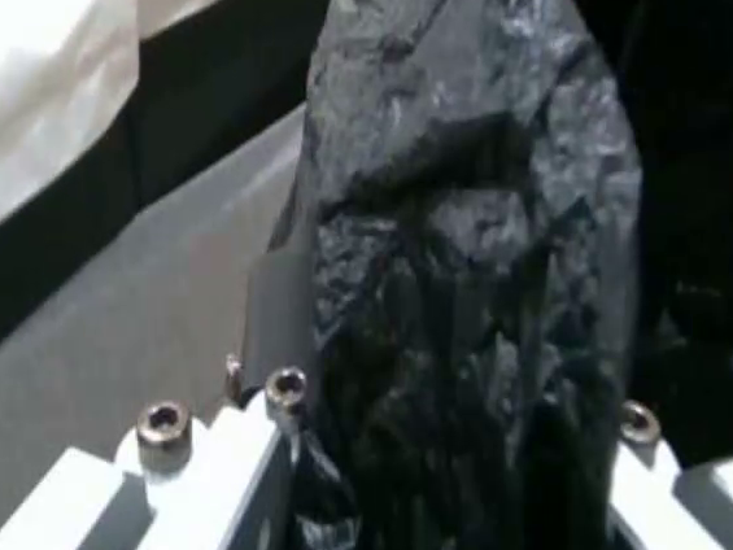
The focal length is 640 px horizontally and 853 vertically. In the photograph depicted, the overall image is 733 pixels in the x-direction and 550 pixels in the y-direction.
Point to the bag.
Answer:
[476, 167]

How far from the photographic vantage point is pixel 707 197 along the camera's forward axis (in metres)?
0.20

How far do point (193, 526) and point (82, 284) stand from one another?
0.46 metres

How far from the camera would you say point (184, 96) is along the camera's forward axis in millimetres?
540

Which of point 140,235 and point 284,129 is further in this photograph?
point 284,129

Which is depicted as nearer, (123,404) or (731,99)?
(731,99)

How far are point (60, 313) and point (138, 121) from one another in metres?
0.13

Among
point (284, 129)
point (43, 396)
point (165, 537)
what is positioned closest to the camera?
point (165, 537)

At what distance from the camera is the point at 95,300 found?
0.49m

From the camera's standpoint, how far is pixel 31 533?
7.5 cm

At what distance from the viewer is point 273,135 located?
2.111 ft

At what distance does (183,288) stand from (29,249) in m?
0.15

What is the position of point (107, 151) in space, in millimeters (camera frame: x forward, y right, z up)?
(483, -209, 74)

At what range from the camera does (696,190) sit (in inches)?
7.85

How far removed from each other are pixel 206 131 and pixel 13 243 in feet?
0.68

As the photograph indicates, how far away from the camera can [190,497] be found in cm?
8.3

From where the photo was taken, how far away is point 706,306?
215 millimetres

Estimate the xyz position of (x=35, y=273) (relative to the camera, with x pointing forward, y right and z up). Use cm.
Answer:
(44.9, -25.0, 0.1)
